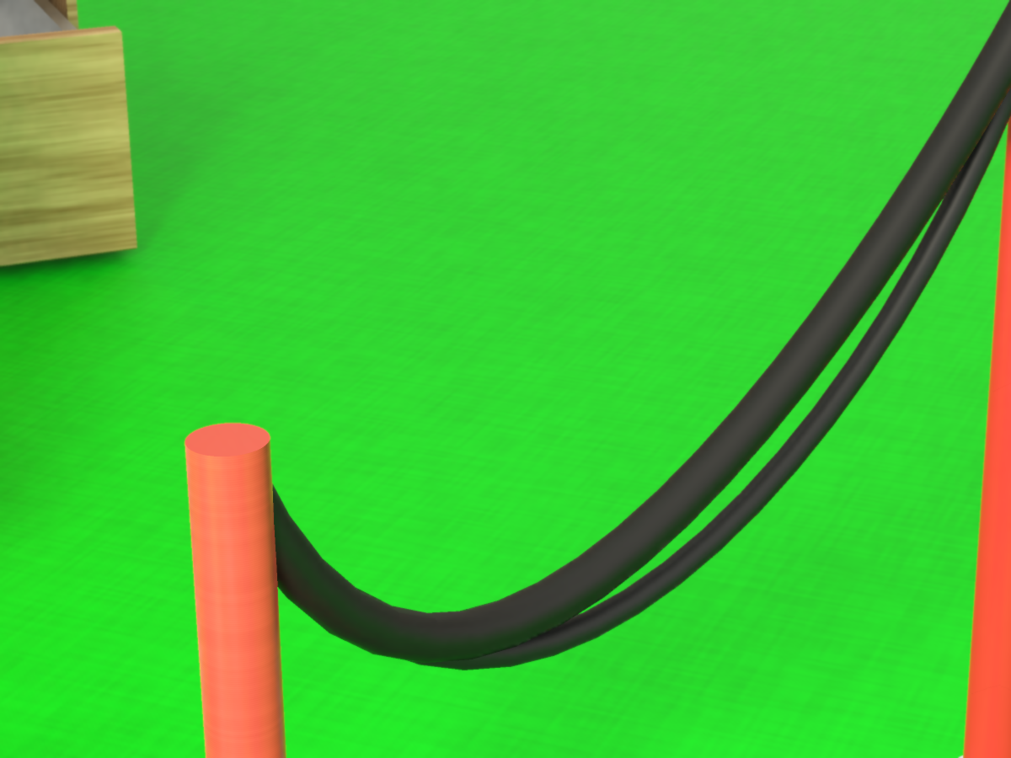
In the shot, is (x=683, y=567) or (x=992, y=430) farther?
(x=992, y=430)

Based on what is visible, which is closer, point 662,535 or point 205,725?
point 205,725

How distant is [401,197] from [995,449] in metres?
0.740

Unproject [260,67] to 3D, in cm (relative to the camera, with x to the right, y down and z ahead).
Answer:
(-17.2, -21.9, 167.0)

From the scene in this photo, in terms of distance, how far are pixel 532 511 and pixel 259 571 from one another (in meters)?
0.476

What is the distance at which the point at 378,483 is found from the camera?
39.76 inches

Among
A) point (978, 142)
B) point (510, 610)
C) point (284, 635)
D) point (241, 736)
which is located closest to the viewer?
point (241, 736)

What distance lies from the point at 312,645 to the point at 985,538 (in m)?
0.283

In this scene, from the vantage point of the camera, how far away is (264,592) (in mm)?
513

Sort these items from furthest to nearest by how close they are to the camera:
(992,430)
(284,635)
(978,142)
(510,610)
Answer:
(284,635)
(992,430)
(978,142)
(510,610)

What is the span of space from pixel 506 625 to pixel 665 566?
0.185ft

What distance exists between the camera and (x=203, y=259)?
1285mm

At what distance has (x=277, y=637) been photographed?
1.712ft

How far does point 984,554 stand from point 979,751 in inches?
2.56

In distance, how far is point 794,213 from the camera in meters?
1.349

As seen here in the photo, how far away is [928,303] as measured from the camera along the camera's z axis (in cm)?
120.9

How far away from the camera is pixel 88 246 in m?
1.270

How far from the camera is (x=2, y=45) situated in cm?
121.6

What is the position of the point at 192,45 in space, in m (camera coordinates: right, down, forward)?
(-0.228, -0.243, 1.731)

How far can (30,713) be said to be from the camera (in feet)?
2.729

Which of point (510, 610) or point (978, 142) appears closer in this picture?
point (510, 610)

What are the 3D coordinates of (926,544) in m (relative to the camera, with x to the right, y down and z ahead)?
(0.168, 0.066, 0.950)

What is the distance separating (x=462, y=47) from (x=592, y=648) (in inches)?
35.94
